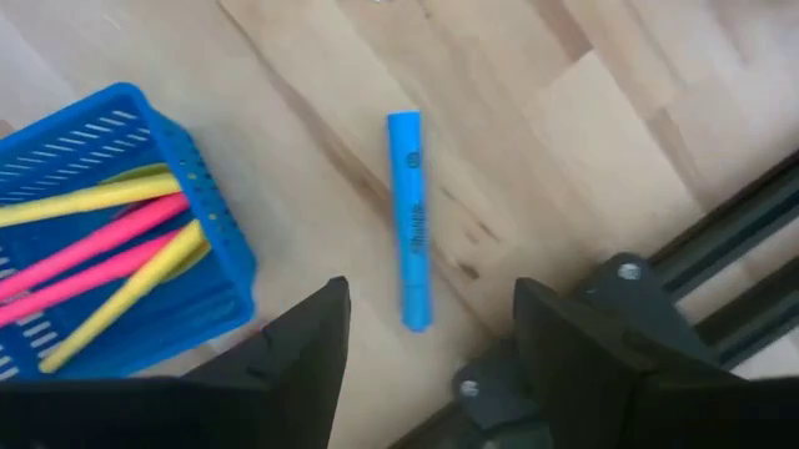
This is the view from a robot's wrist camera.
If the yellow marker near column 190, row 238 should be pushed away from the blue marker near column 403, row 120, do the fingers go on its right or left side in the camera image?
right
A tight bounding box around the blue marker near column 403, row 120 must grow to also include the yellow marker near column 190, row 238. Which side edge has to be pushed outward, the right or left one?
left
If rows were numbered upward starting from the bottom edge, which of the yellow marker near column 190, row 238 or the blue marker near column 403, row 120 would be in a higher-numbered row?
the blue marker
